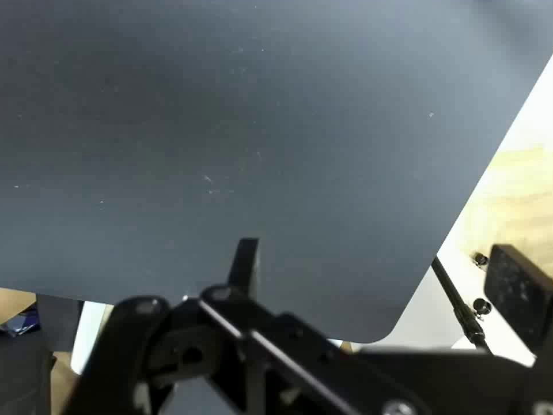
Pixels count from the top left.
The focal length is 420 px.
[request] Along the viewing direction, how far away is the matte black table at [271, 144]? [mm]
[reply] Looks like 597 mm.
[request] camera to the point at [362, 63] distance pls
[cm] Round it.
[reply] 54 cm.
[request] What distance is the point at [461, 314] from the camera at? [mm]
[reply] I'd say 1097 mm.
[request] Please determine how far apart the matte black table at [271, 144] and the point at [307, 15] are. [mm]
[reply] I get 174 mm.
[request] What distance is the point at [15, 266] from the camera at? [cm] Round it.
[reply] Its depth is about 71 cm.
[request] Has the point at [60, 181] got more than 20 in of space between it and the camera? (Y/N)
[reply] Y
